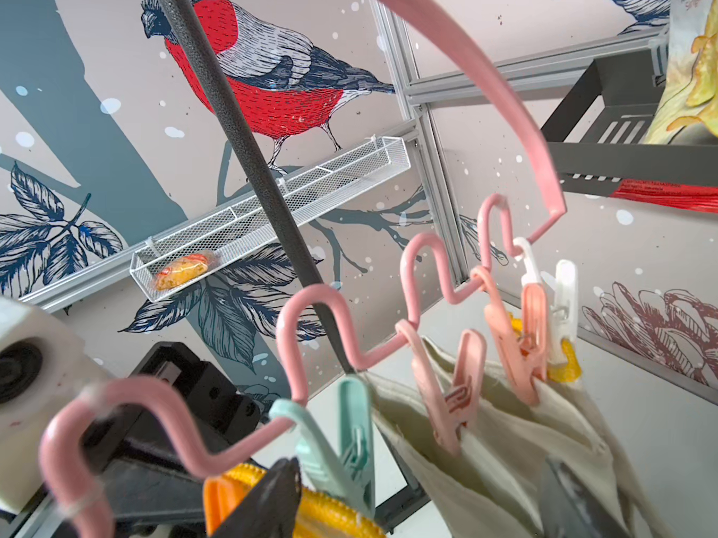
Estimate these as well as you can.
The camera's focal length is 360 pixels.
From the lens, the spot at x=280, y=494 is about 89 millimetres away.
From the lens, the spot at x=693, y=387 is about 439 millimetres away.
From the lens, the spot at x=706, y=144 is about 212 millimetres away.
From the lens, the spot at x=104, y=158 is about 575 millimetres away.
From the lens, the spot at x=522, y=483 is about 131 millimetres away.
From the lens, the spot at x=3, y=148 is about 533 millimetres away.
